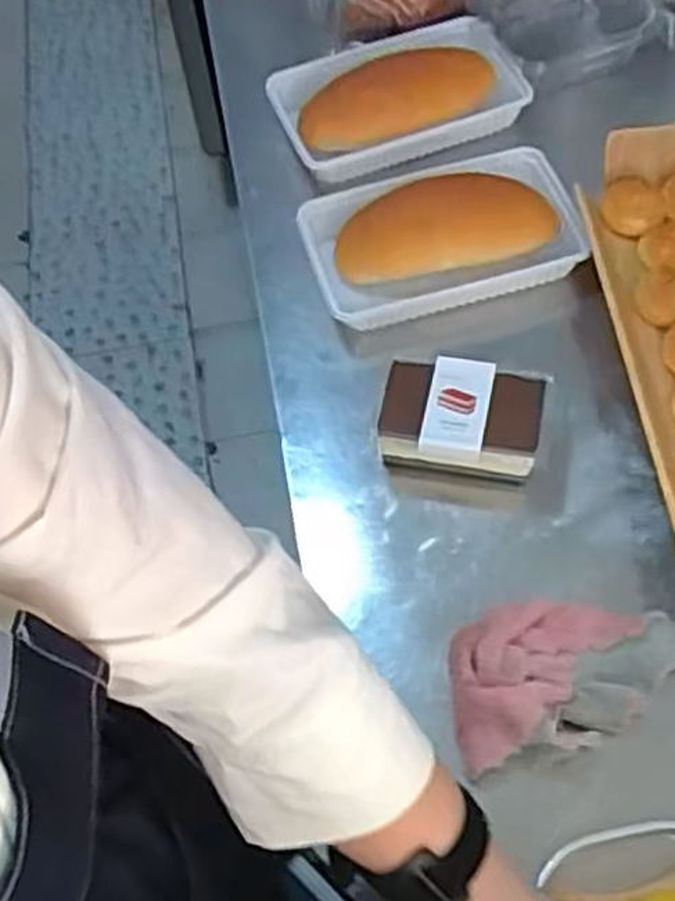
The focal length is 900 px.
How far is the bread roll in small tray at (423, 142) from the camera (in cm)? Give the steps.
Endpoints: (286, 134), (515, 61)
Physical size ≈ 20.3 cm
Size in the image = sqrt((515 - 286)^2 + (134 - 61)^2) = 240 px
Depth = focal length * physical size / size in the image = 900 * 20.3 / 240 = 76.1 cm
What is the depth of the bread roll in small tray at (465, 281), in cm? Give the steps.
Endpoints: (313, 274), (575, 204)
Physical size ≈ 20.9 cm
Size in the image = sqrt((575 - 313)^2 + (274 - 204)^2) = 271 px
Depth = focal length * physical size / size in the image = 900 * 20.9 / 271 = 69.4 cm
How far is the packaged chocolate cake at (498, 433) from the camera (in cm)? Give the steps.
Endpoints: (380, 404), (541, 428)
Physical size ≈ 11.2 cm
Size in the image = sqrt((541 - 380)^2 + (428 - 404)^2) = 163 px
Depth = focal length * physical size / size in the image = 900 * 11.2 / 163 = 61.8 cm
